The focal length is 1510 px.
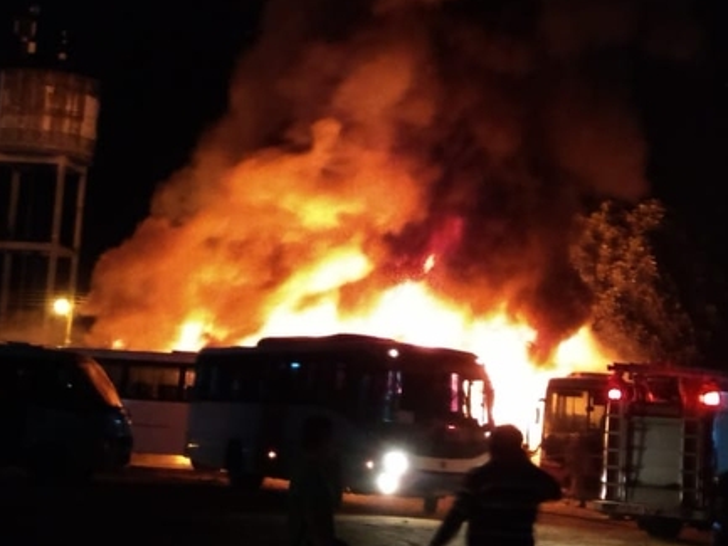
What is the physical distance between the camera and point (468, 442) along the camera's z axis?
25573 mm

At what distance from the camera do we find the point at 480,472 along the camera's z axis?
883 centimetres

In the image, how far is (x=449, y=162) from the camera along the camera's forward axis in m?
42.1

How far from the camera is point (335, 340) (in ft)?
88.7

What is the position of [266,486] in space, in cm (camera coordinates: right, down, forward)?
(-193, 422, 3016)

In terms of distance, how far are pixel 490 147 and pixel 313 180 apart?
208 inches

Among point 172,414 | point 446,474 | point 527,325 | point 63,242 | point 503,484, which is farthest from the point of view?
point 63,242

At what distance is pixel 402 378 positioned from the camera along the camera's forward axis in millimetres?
25694

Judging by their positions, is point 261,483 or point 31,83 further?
point 31,83

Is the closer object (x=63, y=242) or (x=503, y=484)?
(x=503, y=484)

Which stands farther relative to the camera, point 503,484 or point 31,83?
point 31,83

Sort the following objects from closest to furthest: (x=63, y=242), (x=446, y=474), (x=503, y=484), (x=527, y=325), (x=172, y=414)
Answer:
(x=503, y=484), (x=446, y=474), (x=172, y=414), (x=527, y=325), (x=63, y=242)

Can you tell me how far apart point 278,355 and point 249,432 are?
1.53 metres

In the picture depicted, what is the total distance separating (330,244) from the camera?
40810 millimetres

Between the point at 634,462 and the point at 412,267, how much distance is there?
19.4m

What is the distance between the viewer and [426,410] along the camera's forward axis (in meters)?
25.7

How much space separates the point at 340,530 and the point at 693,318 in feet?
83.2

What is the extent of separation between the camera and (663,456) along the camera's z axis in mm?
22493

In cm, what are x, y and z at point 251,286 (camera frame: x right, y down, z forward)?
(-305, 36, 4102)

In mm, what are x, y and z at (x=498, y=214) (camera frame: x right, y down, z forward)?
(3846, -1681, 43147)

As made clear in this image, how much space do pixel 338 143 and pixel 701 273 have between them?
1185 centimetres

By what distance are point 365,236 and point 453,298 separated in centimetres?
334

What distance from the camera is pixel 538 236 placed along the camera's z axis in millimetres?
43803
